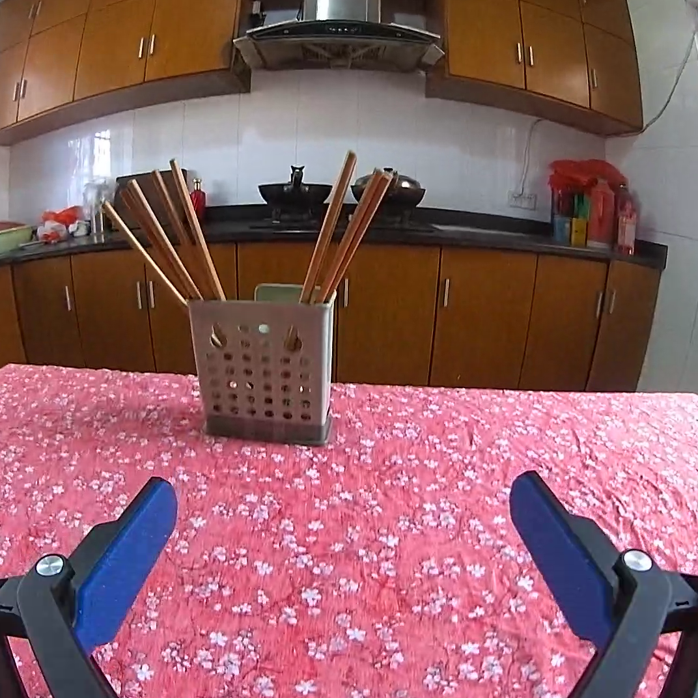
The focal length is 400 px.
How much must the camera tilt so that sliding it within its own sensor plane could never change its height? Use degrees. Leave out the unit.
70

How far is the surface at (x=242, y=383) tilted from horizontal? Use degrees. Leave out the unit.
86

